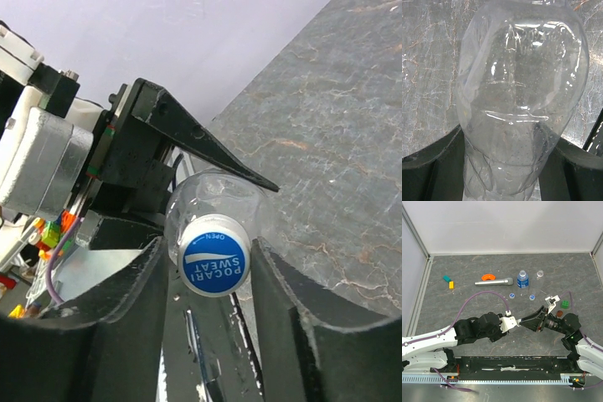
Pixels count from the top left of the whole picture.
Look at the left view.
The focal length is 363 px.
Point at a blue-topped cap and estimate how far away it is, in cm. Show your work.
Position in the image: (214, 266)
Opposite edges: (214, 214), (214, 296)
Size in pixels = 296 − 214 = 82 px
True size ≈ 3.2 cm
Depth = focal length × true size / size in pixels = 363 × 3.2 / 82 = 14.2 cm
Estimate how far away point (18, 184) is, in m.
0.139
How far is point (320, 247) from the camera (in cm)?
35.9
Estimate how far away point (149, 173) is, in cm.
24.6
